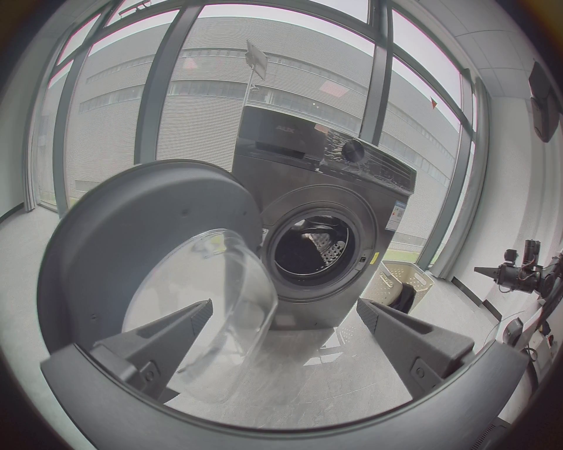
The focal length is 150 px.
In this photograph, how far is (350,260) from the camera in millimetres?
519

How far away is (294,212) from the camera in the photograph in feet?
1.380

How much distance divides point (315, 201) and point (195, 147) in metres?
0.903

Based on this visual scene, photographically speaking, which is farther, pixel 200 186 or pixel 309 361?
pixel 309 361

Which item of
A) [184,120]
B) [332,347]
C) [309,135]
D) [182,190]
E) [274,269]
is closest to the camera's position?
[182,190]

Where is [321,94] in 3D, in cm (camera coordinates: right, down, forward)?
(27.0, -86.6, 79.8)

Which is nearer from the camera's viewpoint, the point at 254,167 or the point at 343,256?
the point at 254,167

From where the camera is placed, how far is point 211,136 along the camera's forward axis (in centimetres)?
83.9

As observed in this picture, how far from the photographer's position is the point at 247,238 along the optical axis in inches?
12.11

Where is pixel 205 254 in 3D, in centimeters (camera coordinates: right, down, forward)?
(-10.2, 4.1, 19.2)

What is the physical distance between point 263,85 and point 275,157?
0.819m

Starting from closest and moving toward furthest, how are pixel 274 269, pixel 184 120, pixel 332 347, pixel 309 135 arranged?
pixel 309 135 → pixel 274 269 → pixel 332 347 → pixel 184 120

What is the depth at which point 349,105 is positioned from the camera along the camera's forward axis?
840 mm

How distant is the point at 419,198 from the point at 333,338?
153.4 cm

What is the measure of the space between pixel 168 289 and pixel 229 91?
1.113 m

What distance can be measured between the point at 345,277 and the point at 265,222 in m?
0.383

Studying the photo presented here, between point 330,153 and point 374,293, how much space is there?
33.60 inches

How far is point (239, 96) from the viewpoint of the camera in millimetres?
765

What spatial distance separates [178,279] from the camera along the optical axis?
0.502 ft

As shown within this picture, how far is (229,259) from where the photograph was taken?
0.236m

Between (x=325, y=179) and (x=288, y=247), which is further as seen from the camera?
(x=288, y=247)

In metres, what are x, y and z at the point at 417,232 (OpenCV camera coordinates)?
(1.579, 0.090, 1.392)

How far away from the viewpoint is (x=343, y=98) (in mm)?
817
